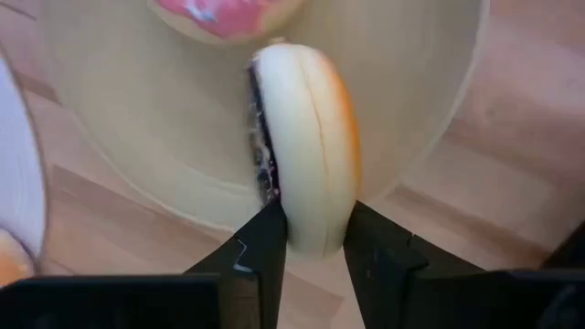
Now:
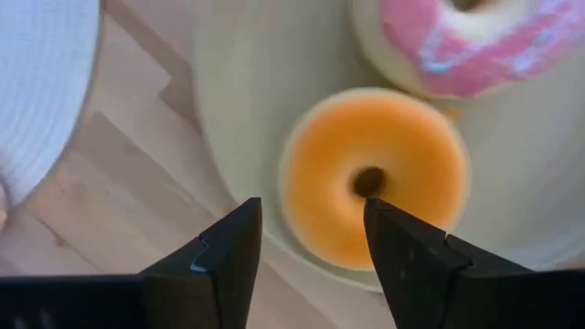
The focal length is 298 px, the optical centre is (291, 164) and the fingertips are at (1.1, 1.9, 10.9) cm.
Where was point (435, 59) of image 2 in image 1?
[198, 6]
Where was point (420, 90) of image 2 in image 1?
[219, 41]
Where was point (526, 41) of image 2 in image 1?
out of view
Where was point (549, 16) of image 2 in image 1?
out of view
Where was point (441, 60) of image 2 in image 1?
[203, 4]
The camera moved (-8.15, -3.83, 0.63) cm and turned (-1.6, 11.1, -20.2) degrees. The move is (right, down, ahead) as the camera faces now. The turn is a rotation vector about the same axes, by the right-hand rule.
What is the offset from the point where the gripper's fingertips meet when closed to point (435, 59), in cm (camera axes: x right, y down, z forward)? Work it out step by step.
In image 1: (198, 6)
Lens distortion: small
With the camera's turn undone = (198, 6) rotated by (1.6, -11.1, 20.2) degrees = (198, -50)
Shift in x = 198 - 435 = -237 px
Pixels from centre = 198 - 291 = -93 px
Depth = (focal length × move right - pixels from centre × move ahead) / shift = (298 × (-8.15) - (-93) × 0.63) / (-237) = (-2428.7 - (-58.59)) / (-237) = -2370.11 / (-237) = 10.0 cm
Right of the camera = (x - centre x) × depth / focal length = (435 - 291) × 10.0 / 298 = 4.8 cm
Down from the camera = (y - centre y) × depth / focal length = (59 - 164) × 10.0 / 298 = -3.5 cm
From the fingertips = (right, down, depth) - fingertips = (4.8, -3.5, 10.0) - (1.1, 1.9, 10.9) = (3.7, -5.4, -0.9) cm
Would closing now pinch that exact spot? no
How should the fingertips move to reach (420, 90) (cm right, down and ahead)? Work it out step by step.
In image 1: (219, 41)
Lens distortion: small
With the camera's turn undone = (219, 41) rotated by (1.6, -11.1, 20.2) degrees = (207, -5)
Shift in x = 207 - 420 = -213 px
Pixels from centre = 207 - 291 = -84 px
Depth = (focal length × move right - pixels from centre × move ahead) / shift = (298 × (-8.15) - (-84) × 0.63) / (-213) = (-2428.7 - (-52.92)) / (-213) = -2375.78 / (-213) = 11.2 cm
Right of the camera = (x - centre x) × depth / focal length = (420 - 291) × 11.2 / 298 = 4.8 cm
Down from the camera = (y - centre y) × depth / focal length = (90 - 164) × 11.2 / 298 = -2.8 cm
From the fingertips = (right, down, depth) - fingertips = (4.8, -2.8, 11.2) - (1.1, 1.9, 10.9) = (3.7, -4.7, 0.3) cm
Would closing now pinch that exact spot? no
